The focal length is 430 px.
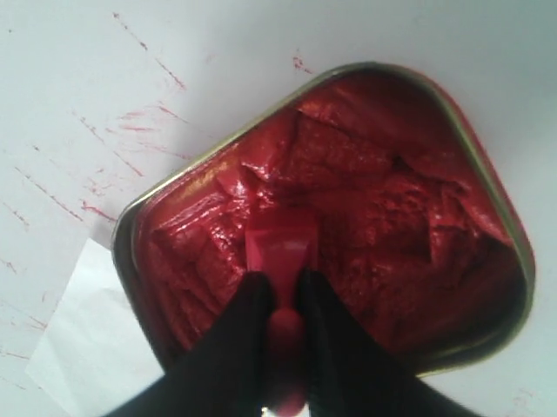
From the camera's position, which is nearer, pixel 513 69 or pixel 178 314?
pixel 513 69

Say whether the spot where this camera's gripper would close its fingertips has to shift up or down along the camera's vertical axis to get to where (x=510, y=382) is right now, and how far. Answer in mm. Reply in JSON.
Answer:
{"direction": "down", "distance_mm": 37}

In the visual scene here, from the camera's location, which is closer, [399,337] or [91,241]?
[399,337]

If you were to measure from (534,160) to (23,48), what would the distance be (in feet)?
0.646

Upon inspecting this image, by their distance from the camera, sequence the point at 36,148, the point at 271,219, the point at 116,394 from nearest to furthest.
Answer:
the point at 271,219
the point at 36,148
the point at 116,394

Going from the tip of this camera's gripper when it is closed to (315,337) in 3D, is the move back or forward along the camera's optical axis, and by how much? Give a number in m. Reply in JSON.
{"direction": "back", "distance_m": 0.031}

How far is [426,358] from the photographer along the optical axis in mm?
138

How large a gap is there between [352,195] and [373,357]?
6.7cm

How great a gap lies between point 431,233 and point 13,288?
0.204 m

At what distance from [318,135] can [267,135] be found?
0.64 inches

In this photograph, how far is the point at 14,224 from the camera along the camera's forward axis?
0.682 feet

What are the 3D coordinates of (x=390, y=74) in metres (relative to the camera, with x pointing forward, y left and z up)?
(0.132, -0.034, 0.035)

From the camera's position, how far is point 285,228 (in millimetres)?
111

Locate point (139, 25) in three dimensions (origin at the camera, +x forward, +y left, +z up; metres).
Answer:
(0.159, 0.051, 0.060)

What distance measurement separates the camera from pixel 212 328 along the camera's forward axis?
0.282ft

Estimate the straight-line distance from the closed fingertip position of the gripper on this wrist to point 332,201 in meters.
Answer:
0.036

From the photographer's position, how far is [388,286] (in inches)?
5.36

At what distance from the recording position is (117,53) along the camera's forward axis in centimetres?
16.5

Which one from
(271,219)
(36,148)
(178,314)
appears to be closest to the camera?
(271,219)

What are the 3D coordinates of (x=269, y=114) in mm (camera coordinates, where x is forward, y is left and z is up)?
(149, 3, 26)

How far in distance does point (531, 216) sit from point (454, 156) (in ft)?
0.106

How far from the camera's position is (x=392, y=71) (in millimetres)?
137

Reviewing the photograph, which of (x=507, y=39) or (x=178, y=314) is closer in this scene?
(x=507, y=39)

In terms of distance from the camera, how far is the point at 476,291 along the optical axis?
0.135 meters

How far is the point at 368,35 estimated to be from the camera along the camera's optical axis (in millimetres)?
137

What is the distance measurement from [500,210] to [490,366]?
6.1 cm

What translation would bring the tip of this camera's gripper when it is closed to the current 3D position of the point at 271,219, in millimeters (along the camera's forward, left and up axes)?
(3, 4, 23)
